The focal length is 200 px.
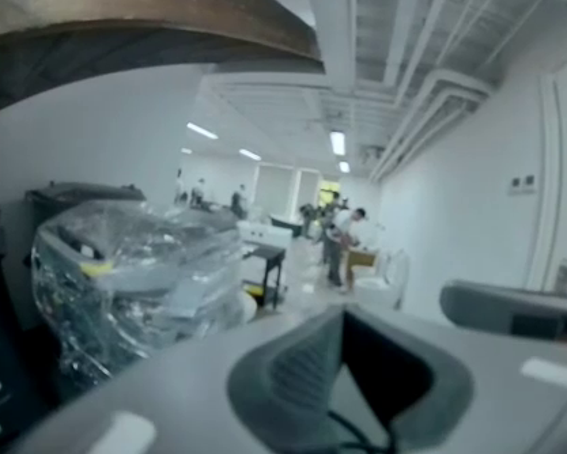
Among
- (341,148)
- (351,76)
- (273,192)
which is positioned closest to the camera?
(351,76)

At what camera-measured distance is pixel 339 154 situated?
3734 mm

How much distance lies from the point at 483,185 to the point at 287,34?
1554 millimetres

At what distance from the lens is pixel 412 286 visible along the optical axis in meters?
2.16

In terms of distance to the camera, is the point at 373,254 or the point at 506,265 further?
the point at 373,254

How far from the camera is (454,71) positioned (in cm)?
81.3

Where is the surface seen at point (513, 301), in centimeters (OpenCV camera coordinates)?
(8.9, 3.5, 4.8)

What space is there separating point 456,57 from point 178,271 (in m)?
2.12

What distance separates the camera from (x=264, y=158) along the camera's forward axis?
4.53m

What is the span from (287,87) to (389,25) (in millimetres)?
1217

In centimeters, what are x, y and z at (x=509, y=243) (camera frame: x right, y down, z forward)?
(118.1, 13.5, 68.1)

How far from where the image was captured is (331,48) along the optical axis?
115.9 cm

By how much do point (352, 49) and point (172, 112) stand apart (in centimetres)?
166.9

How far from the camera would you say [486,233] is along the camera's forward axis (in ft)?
2.98

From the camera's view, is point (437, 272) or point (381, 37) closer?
point (381, 37)

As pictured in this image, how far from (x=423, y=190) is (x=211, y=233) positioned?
2.63 m

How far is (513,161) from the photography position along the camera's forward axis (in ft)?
2.15

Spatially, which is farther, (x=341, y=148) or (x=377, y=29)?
(x=341, y=148)

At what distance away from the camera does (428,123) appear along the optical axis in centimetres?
179.6

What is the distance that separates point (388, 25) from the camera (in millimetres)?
926

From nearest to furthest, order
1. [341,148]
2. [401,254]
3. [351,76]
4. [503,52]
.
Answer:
[503,52] → [351,76] → [401,254] → [341,148]

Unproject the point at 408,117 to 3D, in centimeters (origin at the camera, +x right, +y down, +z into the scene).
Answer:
(126.7, -115.7, 168.2)

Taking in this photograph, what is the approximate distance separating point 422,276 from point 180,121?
3.05 metres
